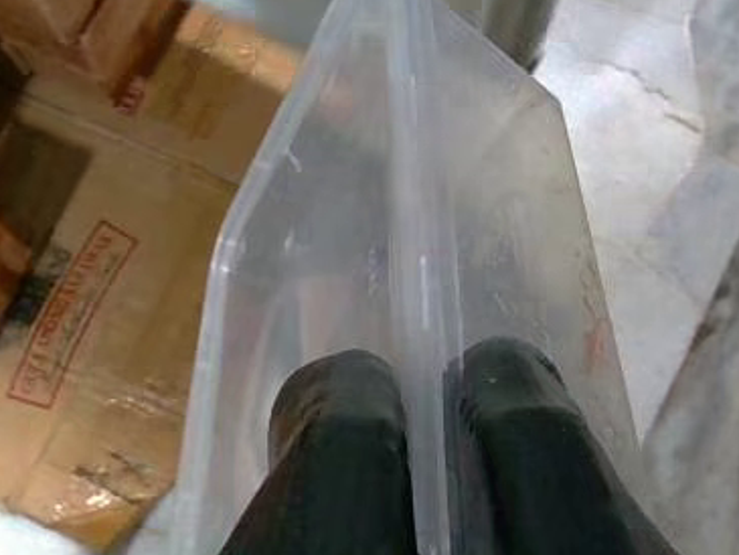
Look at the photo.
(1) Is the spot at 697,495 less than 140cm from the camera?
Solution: Yes.
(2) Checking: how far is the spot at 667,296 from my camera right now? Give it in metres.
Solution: About 0.747m.
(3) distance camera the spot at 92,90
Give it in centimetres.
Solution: About 74.9cm.
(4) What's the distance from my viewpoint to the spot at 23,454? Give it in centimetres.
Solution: About 68.2cm.
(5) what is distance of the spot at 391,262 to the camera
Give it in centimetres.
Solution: About 10.3cm.
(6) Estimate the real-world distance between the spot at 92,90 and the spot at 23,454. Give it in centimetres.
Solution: About 33.1cm.
